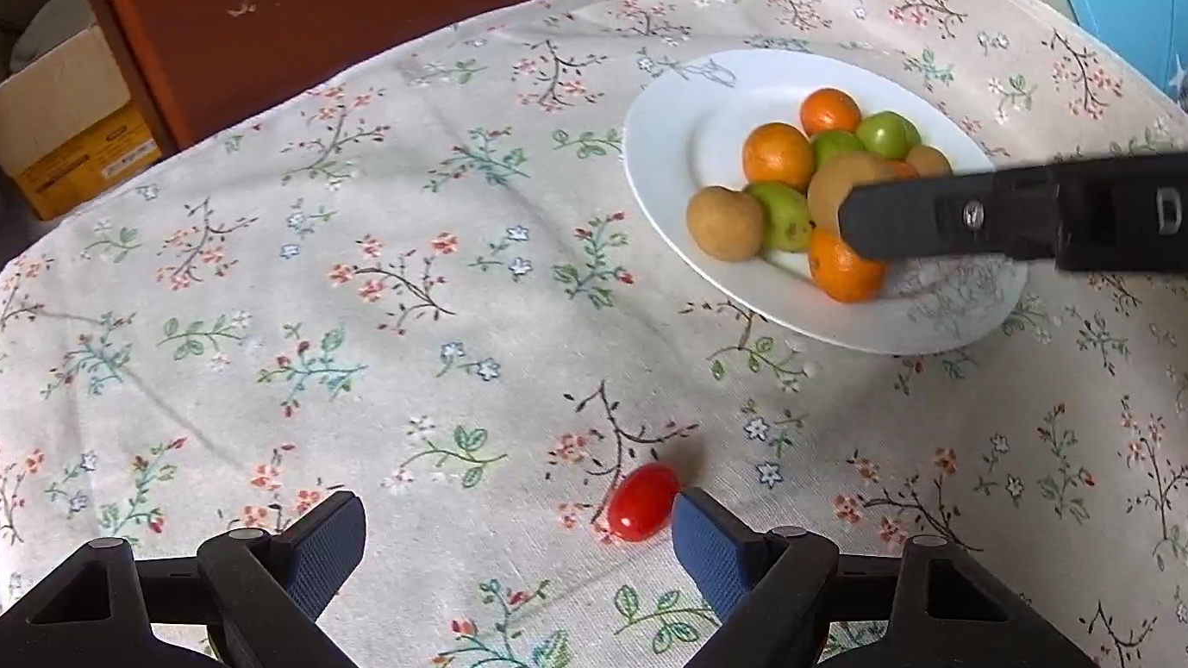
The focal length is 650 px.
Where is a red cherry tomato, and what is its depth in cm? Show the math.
Position in the image: (643, 499)
Edges: (625, 540), (661, 463)
Size in the image = √((661 - 625)² + (540 - 463)²) = 85 px
Physical size ≈ 2.6 cm
Depth = focal length · physical size / size in the image = 650 · 2.6 / 85 = 19.9 cm
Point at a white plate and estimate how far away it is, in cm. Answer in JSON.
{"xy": [686, 126], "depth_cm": 28.9}
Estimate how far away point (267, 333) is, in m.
0.246
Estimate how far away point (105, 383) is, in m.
0.234
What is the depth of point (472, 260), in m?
0.258
